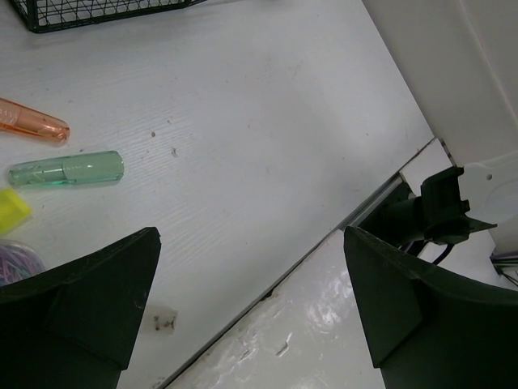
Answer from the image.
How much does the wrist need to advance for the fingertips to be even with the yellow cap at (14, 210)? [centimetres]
6.2 cm
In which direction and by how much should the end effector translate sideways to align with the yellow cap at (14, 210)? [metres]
Left 0.180 m
